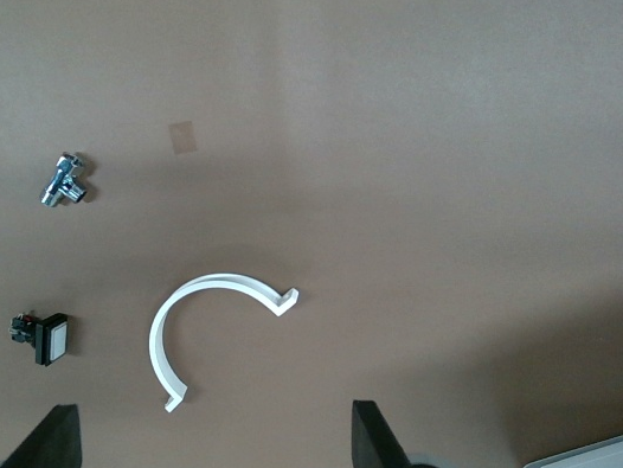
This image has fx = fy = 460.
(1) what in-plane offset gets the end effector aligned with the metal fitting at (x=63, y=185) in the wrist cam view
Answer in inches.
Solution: 7.0 in left; 3.5 in up
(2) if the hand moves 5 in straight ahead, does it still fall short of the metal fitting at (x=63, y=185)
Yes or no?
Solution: yes
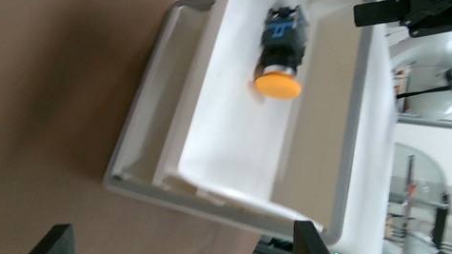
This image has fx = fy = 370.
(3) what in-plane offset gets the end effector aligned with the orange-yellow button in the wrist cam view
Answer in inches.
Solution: 2.7 in right; 2.0 in up
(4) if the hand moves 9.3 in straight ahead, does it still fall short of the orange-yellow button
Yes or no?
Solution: no
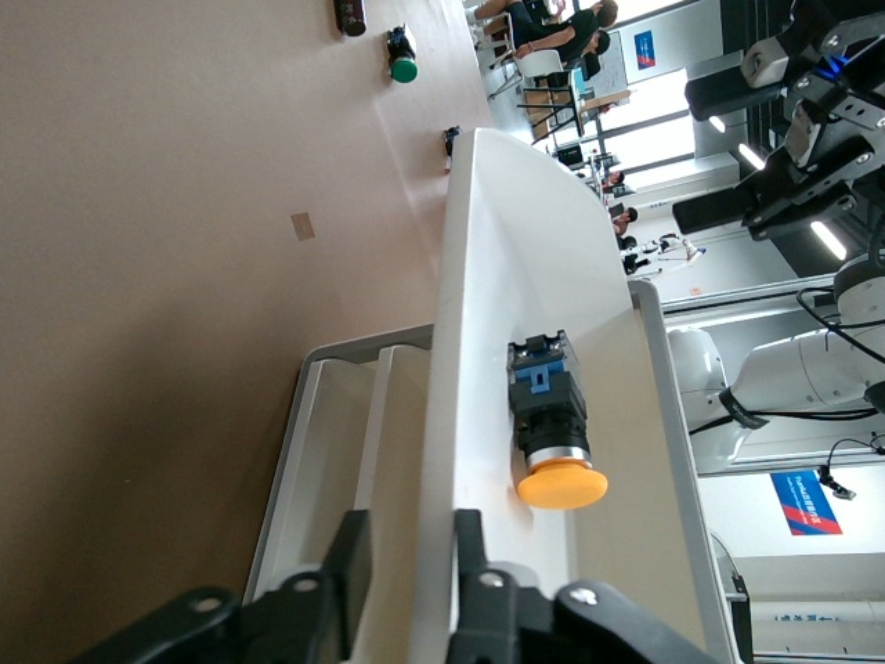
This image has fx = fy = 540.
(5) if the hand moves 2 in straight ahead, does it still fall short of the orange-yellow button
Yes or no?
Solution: yes
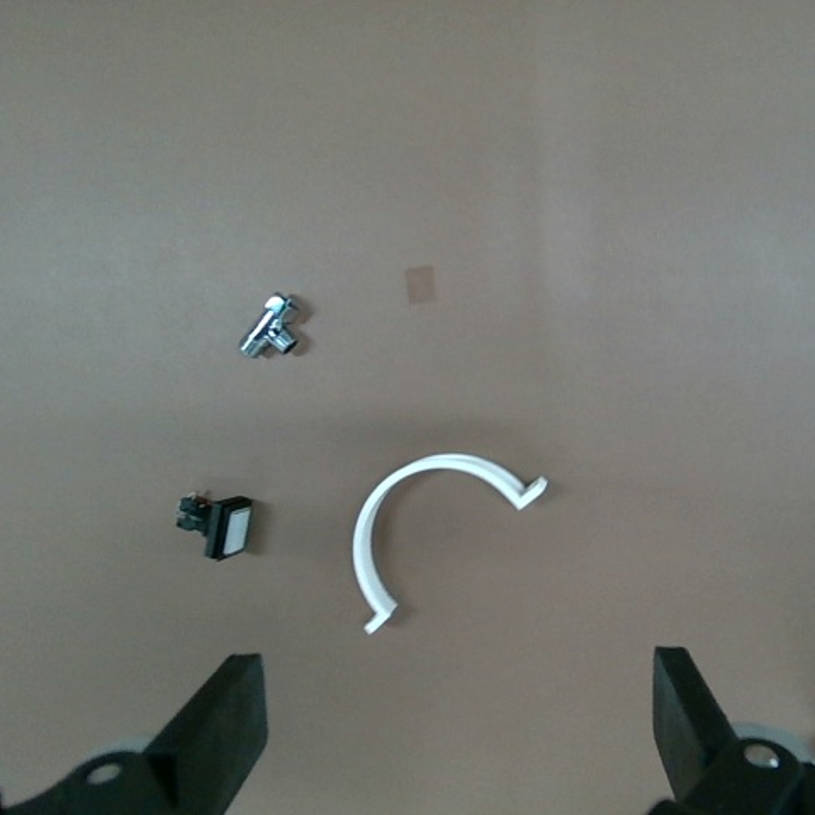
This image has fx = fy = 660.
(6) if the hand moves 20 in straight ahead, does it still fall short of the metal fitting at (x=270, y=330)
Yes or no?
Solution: no
